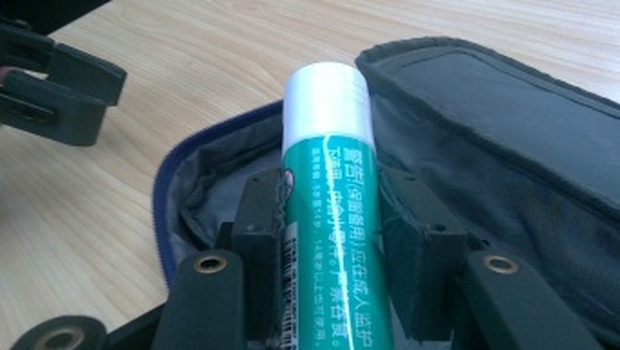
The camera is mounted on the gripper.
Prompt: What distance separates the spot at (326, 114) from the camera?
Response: 11 cm.

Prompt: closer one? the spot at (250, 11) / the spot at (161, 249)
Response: The spot at (161, 249).

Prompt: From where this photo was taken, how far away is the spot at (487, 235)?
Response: 18 cm.

